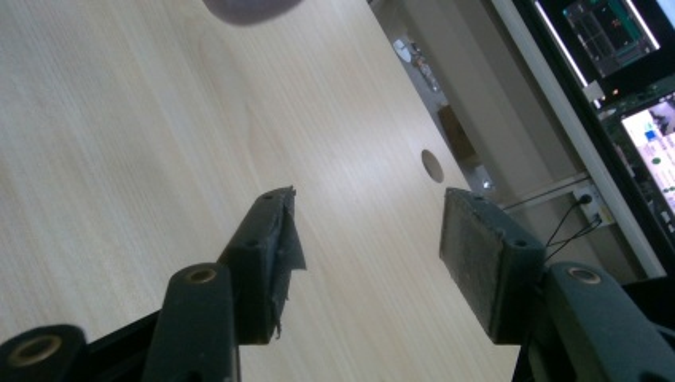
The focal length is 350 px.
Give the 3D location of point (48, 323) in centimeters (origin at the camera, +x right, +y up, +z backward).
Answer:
(-12.0, -5.5, -14.3)

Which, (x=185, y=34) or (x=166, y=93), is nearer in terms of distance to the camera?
(x=166, y=93)

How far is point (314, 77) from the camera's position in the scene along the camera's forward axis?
14.11 inches

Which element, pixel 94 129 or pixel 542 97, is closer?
pixel 94 129

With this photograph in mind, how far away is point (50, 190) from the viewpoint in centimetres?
16.2

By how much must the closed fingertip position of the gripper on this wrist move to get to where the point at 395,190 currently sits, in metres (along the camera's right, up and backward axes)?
(0.055, 0.007, -0.268)

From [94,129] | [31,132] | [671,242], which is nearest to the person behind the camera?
[31,132]

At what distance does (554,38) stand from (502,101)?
1.071 feet

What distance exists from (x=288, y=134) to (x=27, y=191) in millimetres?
178

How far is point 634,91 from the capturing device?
1.364 metres

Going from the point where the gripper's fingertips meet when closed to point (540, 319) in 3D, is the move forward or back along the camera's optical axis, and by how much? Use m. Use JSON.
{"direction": "back", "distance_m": 0.044}

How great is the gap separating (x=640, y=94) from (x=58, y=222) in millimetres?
1830

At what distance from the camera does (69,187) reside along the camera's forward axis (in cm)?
16.8

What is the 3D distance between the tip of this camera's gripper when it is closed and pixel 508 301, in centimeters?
5.1

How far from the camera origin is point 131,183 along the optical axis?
188 millimetres

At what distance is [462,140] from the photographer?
2.557 m

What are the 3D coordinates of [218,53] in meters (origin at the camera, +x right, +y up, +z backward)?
(-0.095, 0.110, -0.276)

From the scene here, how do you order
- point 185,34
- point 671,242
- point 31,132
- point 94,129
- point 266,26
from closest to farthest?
point 31,132, point 94,129, point 185,34, point 266,26, point 671,242

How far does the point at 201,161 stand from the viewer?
22.5cm

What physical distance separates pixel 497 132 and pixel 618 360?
1.842 metres

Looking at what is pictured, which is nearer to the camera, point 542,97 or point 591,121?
point 591,121

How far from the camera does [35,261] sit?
148 mm

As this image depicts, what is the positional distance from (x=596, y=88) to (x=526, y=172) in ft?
1.451

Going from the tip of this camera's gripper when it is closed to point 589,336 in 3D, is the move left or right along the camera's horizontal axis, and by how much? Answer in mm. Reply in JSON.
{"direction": "right", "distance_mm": 28}

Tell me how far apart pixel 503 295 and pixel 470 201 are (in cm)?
2.7

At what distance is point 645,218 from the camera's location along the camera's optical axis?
1.345 meters

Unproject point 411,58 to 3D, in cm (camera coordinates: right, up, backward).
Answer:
(59.0, 105.3, -273.8)
